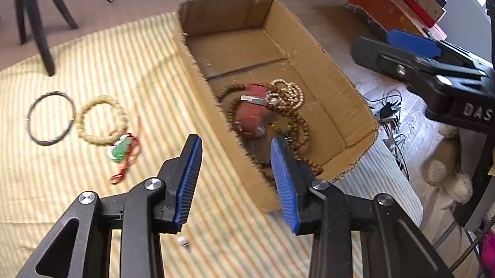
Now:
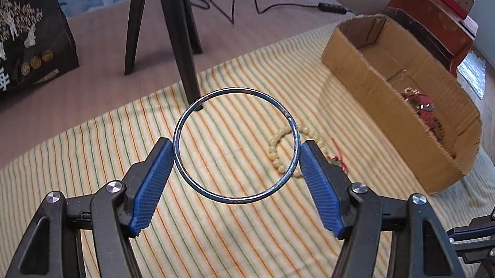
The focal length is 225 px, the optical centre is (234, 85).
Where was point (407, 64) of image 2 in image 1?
[291, 53]
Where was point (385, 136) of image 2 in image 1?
[210, 127]
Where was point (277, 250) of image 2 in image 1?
[57, 198]
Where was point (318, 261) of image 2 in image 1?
hidden
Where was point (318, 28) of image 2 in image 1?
hidden
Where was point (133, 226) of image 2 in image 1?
on the gripper
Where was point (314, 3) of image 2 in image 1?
out of view
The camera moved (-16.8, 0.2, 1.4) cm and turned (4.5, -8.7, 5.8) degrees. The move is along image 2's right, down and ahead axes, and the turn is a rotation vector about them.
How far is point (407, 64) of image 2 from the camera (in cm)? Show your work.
Match in image 1: (291, 53)
Lens distortion: too large to triangulate
Depth by eye ≈ 30.5 cm
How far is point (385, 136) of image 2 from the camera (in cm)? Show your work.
Match in image 1: (210, 127)
Lens distortion: too large to triangulate
Depth by eye ≈ 22.4 cm
